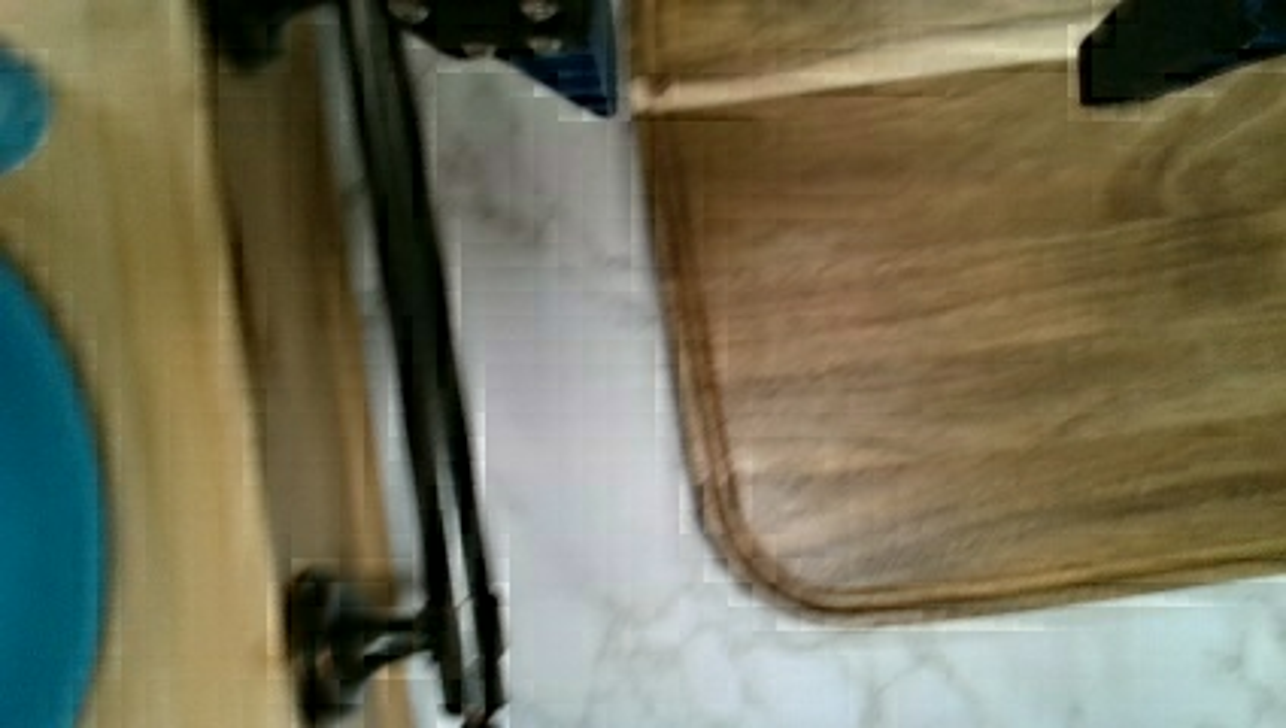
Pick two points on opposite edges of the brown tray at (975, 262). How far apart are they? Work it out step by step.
True size ~ 21.8 cm
Opposite edges: (958, 78), (1029, 604)
Size in the image = sqrt((1029 - 958)**2 + (604 - 78)**2) = 531 px
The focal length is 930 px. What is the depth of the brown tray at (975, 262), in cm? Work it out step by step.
Depth = focal length * true size / size in the image = 930 * 21.8 / 531 = 38.2 cm
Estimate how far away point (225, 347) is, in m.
0.262
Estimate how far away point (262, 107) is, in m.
0.322
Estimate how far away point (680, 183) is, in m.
0.390
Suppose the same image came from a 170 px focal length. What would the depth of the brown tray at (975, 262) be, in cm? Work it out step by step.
Depth = focal length * true size / size in the image = 170 * 21.8 / 531 = 7.0 cm
